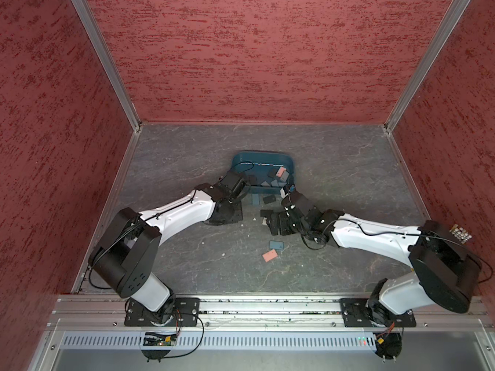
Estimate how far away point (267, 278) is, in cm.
81.6
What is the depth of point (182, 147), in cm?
114.2
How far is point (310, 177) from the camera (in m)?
1.06
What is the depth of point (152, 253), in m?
0.46
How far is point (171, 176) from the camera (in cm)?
104.6
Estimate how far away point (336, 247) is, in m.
0.62
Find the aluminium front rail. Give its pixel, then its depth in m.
(216, 312), 0.769 m
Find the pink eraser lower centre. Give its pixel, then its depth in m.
(272, 254), 0.854 m
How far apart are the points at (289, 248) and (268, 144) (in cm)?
45.1
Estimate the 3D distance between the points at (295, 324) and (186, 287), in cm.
33.2
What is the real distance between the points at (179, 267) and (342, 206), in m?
0.61
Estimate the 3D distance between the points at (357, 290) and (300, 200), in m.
0.37
